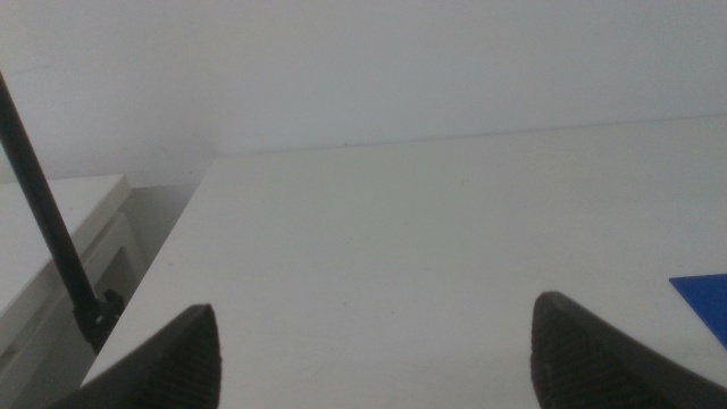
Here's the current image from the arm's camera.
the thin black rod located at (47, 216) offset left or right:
left: 25.9 cm
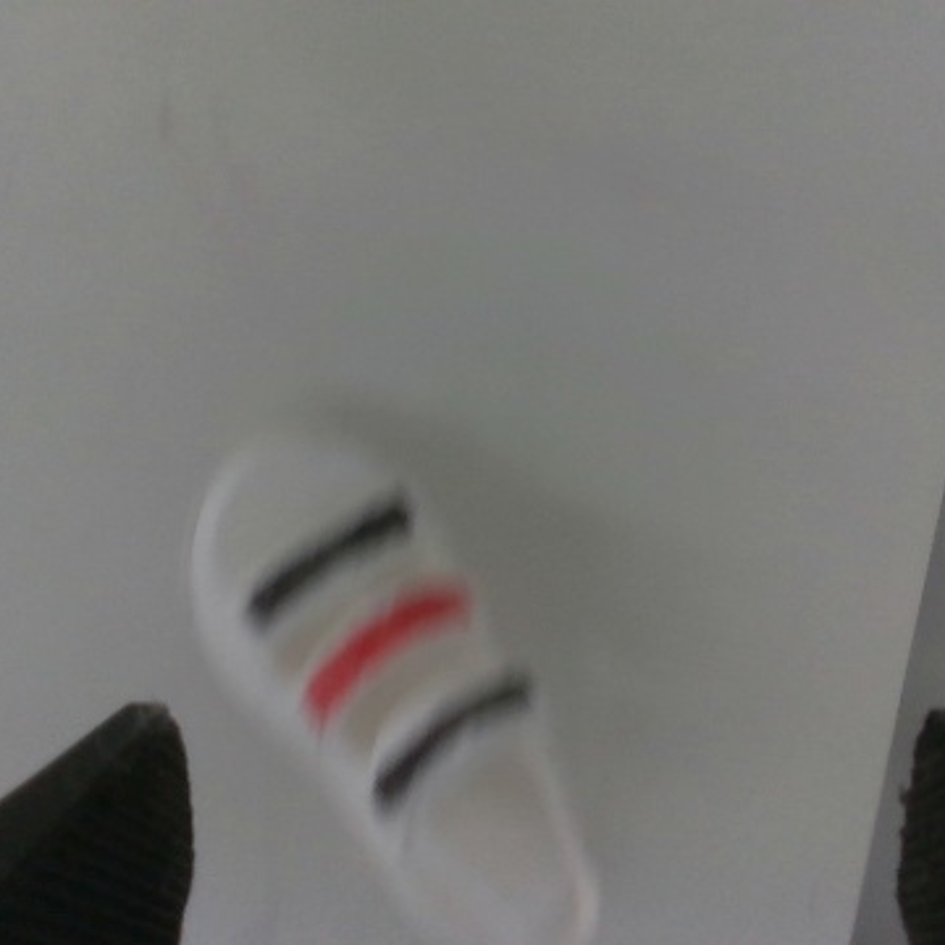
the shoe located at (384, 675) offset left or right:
left: 2.6 cm
